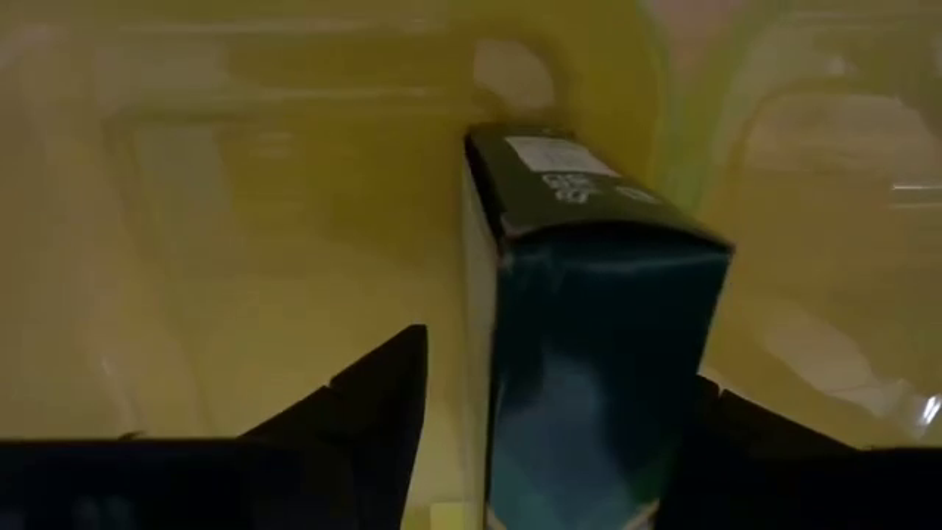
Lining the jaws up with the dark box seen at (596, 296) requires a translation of 0.5 cm right and 3.2 cm up.
